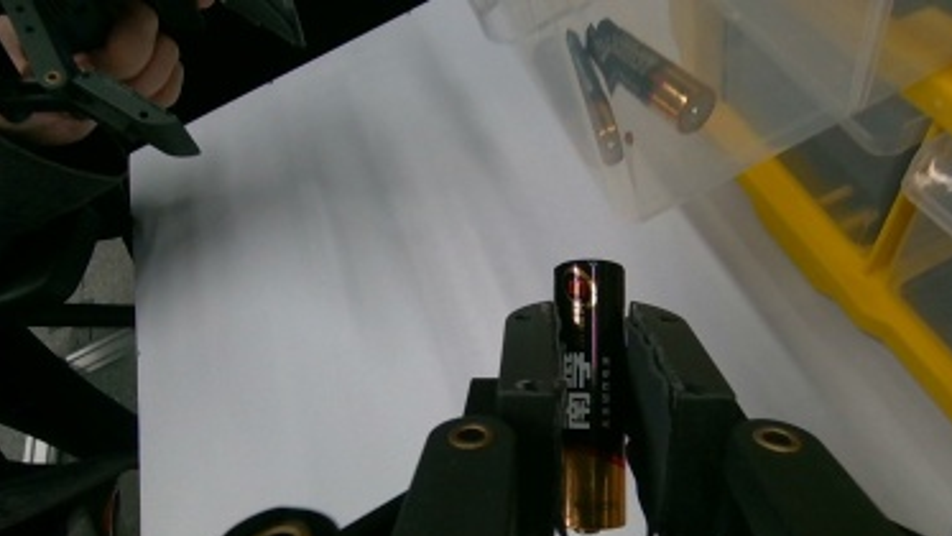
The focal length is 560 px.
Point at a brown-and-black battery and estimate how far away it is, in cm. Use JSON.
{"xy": [590, 279], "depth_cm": 9.9}
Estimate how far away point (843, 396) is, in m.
0.228
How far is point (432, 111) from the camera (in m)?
0.379
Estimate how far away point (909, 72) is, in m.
0.143
